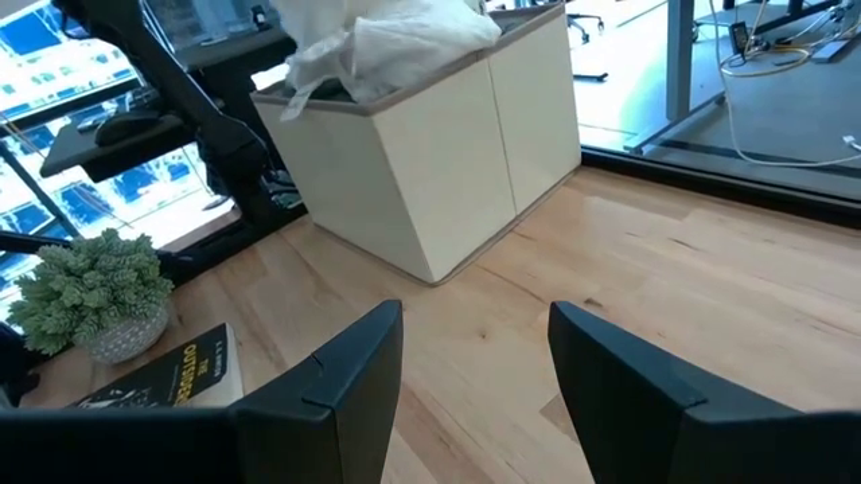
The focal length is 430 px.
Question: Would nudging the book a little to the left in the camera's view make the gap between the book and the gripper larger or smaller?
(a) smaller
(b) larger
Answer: b

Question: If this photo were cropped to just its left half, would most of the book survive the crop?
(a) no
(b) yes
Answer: b

